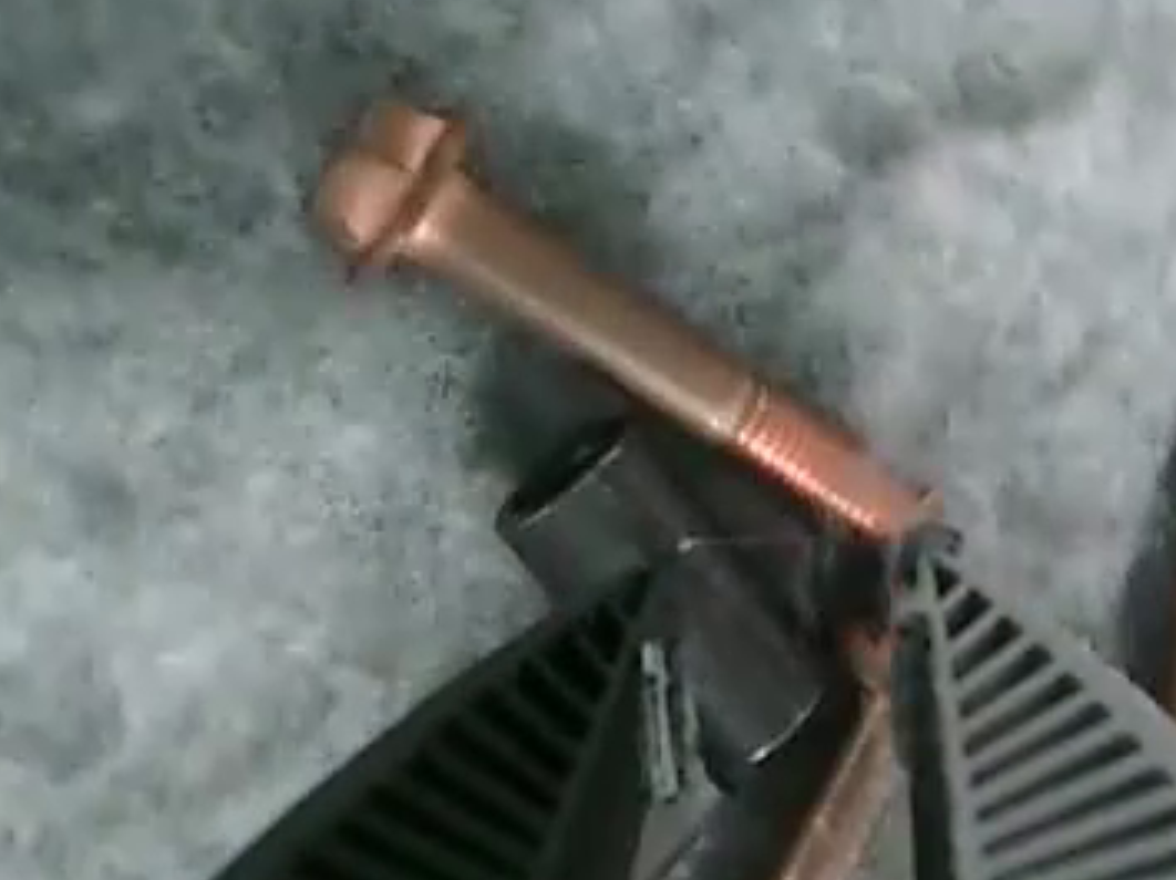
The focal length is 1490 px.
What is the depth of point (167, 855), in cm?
14.9
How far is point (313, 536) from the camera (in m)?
0.15
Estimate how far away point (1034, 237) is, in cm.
16.2
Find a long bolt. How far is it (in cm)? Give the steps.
Pixel: (616, 337)
Edge pixels: (337, 154), (852, 431)
Apparent size = √((852 − 337)² + (431 − 154)²) = 585 px
Physical size ≈ 5.8 cm
Depth = focal length × physical size / apparent size = 1490 × 5.8 / 585 = 14.8 cm
